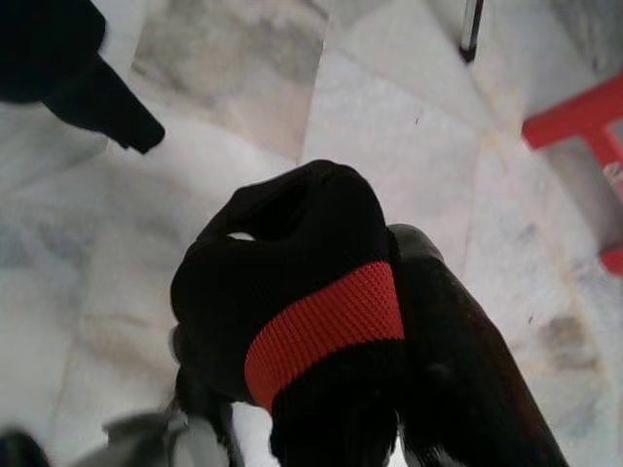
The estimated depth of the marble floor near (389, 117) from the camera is 69.0 cm.
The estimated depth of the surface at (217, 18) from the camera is 65.8 cm.
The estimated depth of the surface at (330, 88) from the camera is 67.7 cm.
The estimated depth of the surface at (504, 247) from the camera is 70.0 cm.
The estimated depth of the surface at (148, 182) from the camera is 60.2 cm.
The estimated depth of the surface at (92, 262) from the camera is 57.7 cm.
